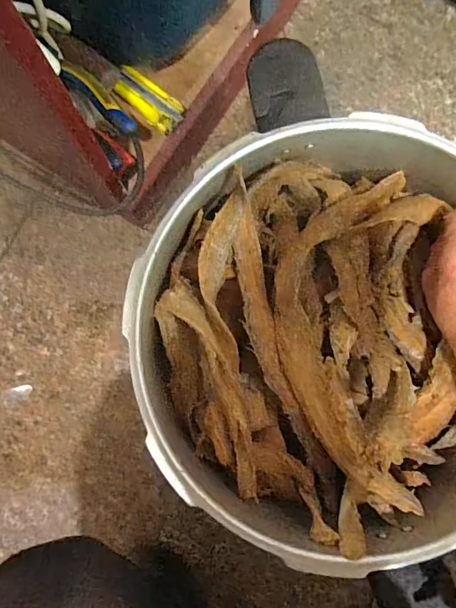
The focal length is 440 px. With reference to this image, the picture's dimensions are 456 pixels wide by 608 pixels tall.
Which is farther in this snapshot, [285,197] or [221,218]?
[285,197]

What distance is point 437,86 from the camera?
58.2 cm

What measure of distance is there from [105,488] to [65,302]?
234 mm

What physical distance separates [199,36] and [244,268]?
275 mm

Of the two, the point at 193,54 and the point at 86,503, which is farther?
the point at 86,503

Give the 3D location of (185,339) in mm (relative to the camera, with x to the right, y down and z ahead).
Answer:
(-40, 34, 411)

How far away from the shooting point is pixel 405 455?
1.278 ft

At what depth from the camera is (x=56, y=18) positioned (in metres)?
0.400

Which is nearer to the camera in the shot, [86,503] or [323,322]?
[323,322]

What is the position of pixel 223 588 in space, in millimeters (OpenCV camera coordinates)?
(-5, 336, 517)

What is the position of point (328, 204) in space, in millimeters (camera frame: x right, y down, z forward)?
(94, -93, 411)

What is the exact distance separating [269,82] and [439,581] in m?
0.407

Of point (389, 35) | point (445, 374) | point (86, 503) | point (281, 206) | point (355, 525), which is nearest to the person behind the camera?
point (355, 525)

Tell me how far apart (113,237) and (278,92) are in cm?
28.9

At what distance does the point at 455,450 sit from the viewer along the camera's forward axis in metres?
0.399

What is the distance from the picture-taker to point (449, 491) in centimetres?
36.3

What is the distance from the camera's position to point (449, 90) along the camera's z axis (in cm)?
58.3

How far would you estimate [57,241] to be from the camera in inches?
21.86

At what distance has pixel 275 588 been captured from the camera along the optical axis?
1.745ft

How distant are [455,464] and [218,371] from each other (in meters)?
0.225

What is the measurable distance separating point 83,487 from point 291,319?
33.7cm

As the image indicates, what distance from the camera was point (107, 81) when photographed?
448 millimetres

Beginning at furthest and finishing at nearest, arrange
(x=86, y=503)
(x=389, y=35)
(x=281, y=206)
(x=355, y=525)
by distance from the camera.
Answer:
(x=389, y=35) > (x=86, y=503) > (x=281, y=206) > (x=355, y=525)
